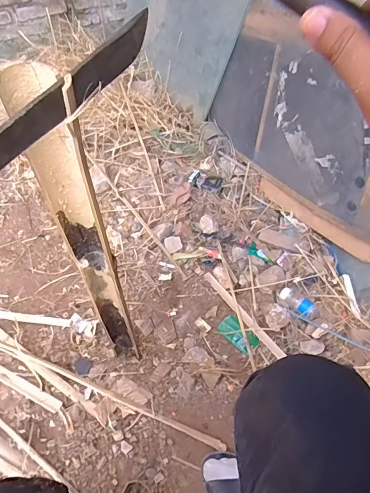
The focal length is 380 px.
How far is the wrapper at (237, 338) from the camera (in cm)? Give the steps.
Opposite edges: (223, 319), (254, 348)
True span ≈ 10.1 cm
Span in pixels = √((254 - 223)² + (348 - 319)²) = 42 px
Distance from the camera = focal length · true span / span in pixels = 380 · 10.1 / 42 = 91.4 cm
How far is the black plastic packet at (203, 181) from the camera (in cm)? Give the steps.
Opposite edges: (188, 176), (222, 186)
True span ≈ 11.2 cm
Span in pixels = √((222 - 188)² + (186 - 176)²) = 35 px
Distance from the camera = focal length · true span / span in pixels = 380 · 11.2 / 35 = 121.6 cm
